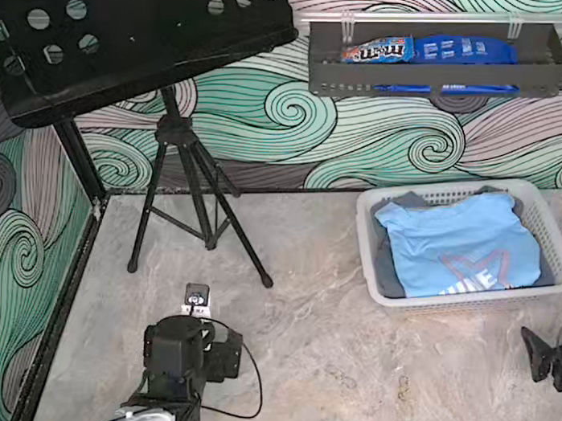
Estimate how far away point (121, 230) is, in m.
1.17
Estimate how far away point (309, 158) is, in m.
1.21
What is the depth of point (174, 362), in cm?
70.3
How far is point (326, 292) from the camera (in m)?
1.08
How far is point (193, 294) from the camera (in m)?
0.80
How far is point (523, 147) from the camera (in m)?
1.22
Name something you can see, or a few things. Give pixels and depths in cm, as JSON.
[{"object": "white plastic basket", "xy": [558, 273], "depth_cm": 100.8}]
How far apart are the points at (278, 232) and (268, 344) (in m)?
0.26
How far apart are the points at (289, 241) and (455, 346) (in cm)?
38.7
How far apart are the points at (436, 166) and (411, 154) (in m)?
0.06
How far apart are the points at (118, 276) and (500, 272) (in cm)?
69.7
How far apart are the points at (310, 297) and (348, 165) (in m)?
0.32
